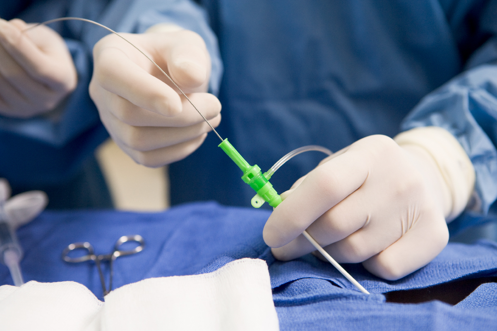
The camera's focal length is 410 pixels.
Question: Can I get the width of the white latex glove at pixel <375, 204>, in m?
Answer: 0.10 m

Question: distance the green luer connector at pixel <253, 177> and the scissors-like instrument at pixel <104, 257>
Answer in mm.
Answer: 152 mm

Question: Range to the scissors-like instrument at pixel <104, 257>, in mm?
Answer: 336 mm

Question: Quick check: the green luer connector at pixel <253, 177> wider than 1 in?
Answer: No

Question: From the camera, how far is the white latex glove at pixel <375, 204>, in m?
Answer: 0.29 m

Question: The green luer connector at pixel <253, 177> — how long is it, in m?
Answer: 0.06 m

